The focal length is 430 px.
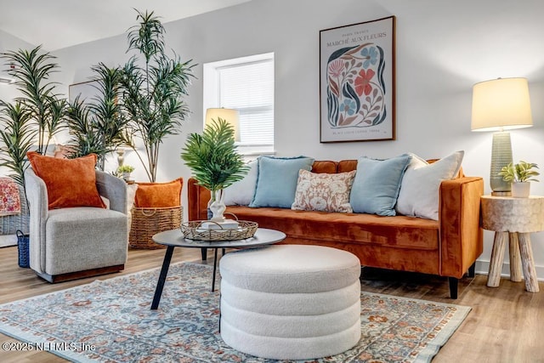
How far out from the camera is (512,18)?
317 cm

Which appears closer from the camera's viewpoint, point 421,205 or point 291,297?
point 291,297

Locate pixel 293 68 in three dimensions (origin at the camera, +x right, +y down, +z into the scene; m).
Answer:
(0.21, -1.10, 4.20)

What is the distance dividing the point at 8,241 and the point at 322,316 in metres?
3.78

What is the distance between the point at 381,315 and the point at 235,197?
1915 mm

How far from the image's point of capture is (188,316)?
7.24 feet

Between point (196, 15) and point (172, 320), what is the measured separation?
3.74 m

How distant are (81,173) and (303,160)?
1774mm

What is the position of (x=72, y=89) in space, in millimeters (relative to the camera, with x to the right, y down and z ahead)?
(-2812, -1295, 6102)

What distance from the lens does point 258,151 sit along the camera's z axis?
452cm

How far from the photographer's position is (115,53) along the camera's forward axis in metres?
5.60

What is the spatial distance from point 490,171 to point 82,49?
5.39 meters

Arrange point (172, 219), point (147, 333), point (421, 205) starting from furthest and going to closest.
point (172, 219)
point (421, 205)
point (147, 333)

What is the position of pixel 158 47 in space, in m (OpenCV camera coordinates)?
(-1.23, -1.45, 4.68)

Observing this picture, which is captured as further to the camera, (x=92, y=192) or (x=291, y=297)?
(x=92, y=192)

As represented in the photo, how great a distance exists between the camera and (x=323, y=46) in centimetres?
399

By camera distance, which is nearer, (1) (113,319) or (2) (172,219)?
(1) (113,319)

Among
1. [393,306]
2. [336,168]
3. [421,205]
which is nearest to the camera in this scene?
[393,306]

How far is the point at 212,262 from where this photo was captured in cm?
353

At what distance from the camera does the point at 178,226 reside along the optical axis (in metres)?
4.46

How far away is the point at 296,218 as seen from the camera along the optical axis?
309cm

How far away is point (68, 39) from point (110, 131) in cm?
253

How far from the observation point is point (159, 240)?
7.11 ft
